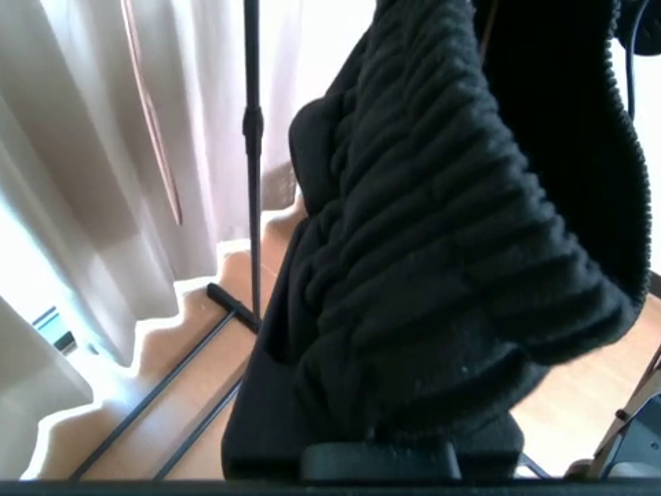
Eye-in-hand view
Query: How far off is point (178, 305) from whoever took this picture in cm? Digits only.
Result: 134.8
Query: Determine the distance from point (94, 211) to point (207, 128). Use cm. Digits only.
Result: 35.2
Query: Point (76, 68) is how far from point (204, 155) in cm? Digits only.
Result: 39.0
Query: Is point (227, 178) further away from the camera than point (94, 211)?
Result: yep
Query: How much is the distance from point (200, 412) to point (227, 178) in cm? Digits only.
Result: 65.3
Query: Please verify whether the lens is less than 200cm from point (207, 128).
Result: yep
Query: closest to cam between point (204, 155) and point (76, 68)?
Result: point (76, 68)
Query: Can you tell how far point (200, 412) is from the camera in cm? Digits only.
Result: 123.2
